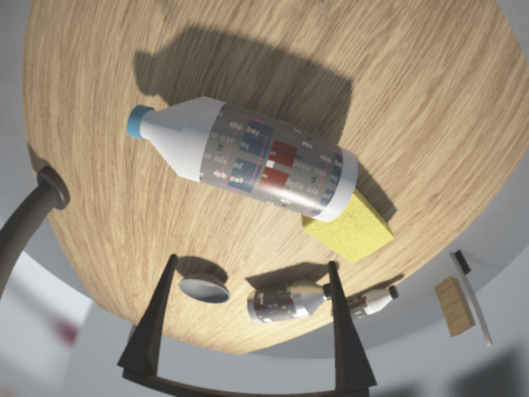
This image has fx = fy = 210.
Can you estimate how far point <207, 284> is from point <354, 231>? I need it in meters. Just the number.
0.295

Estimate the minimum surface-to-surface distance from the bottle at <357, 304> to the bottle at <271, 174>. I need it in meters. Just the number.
0.295

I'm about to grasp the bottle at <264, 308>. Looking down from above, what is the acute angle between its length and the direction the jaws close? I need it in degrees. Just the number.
31

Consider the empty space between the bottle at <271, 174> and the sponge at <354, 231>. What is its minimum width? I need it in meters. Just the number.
0.013

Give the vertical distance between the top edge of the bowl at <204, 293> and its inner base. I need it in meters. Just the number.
0.028

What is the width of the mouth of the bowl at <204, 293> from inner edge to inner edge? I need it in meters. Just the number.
0.093

